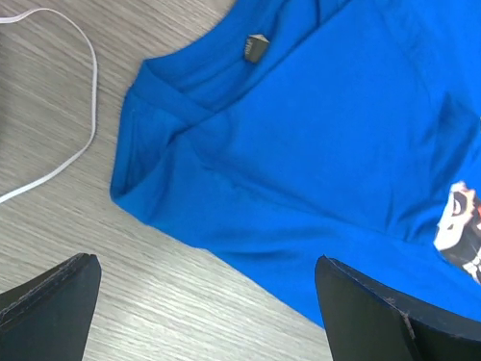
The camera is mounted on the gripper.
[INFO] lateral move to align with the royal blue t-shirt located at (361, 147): right by 11.3 cm
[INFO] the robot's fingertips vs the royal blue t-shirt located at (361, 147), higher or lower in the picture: lower
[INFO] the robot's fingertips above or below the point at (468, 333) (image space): above
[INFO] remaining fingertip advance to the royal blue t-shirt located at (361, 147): 13.8 cm
